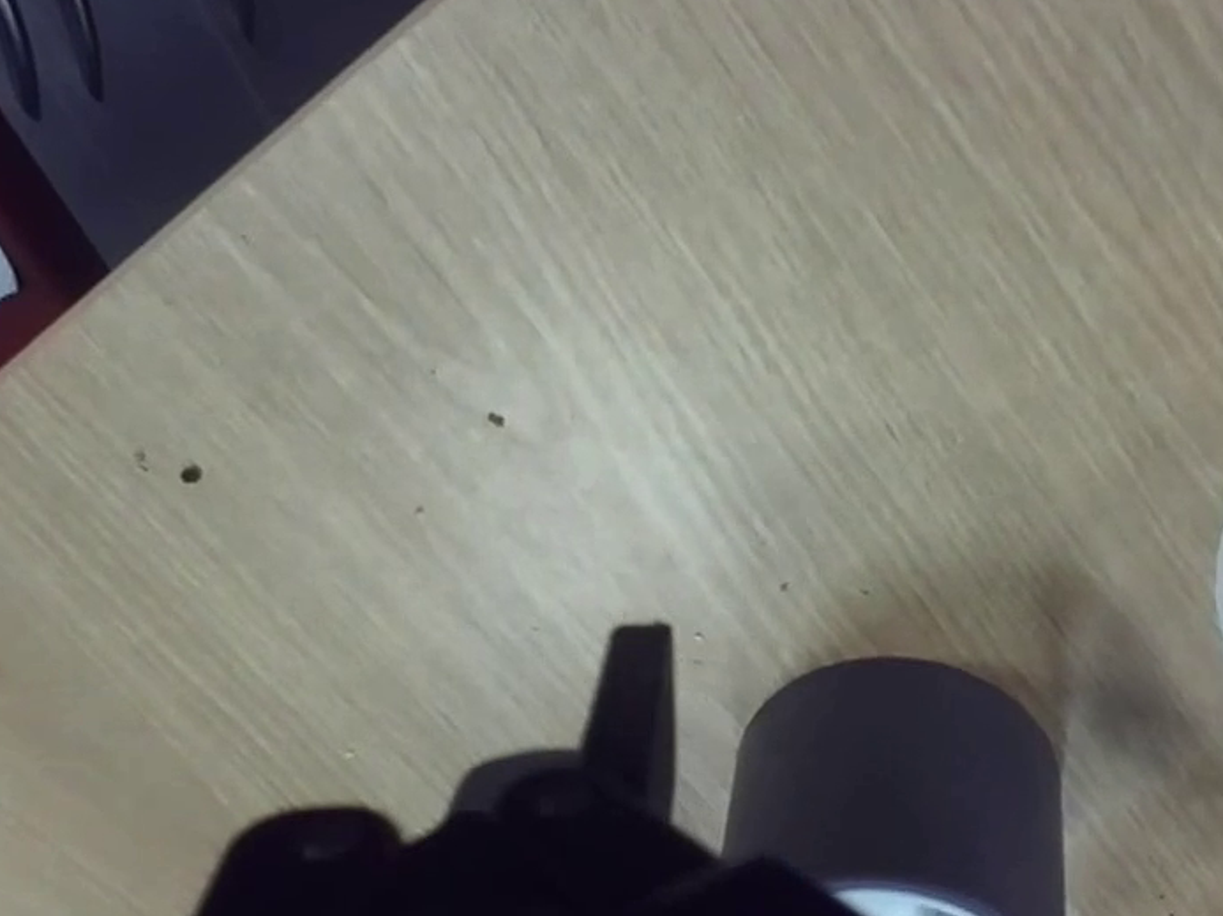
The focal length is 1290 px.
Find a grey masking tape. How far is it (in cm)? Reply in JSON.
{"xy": [899, 780], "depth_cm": 33.2}
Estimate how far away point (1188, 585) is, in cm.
34.3
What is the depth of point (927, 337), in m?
0.32
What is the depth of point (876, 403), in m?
0.33
